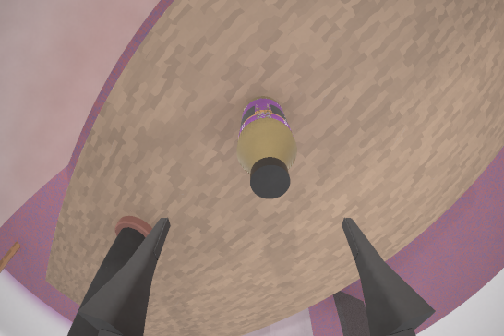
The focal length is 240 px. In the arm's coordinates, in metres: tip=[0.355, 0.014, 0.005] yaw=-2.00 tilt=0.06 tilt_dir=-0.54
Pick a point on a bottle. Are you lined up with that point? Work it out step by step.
Bottle: pixel (266, 147)
Spot straight below the gripper: (255, 182)
Offset right in the image ≈ 0.008 m
Offset up in the image ≈ 0.016 m
Image right, in the arm's axes = (cos(yaw), sin(yaw)) = (cos(-2.00), sin(-2.00)) = (-0.416, -0.909)
Image up, in the arm's axes = (-sin(yaw), cos(yaw)) = (0.909, -0.416)
Move = offset right × image right + offset up × image up = 0.008 × (-0.416, -0.909) + 0.016 × (0.909, -0.416) = (0.011, -0.014) m
Target = tip + move = (0.355, 0.014) + (0.011, -0.014) = (0.366, 0.000) m
Distance to move = √(0.011² + (-0.014)²) = 0.018 m
Lined up (within 0.02 m)? 0.018 < 0.02, so yes
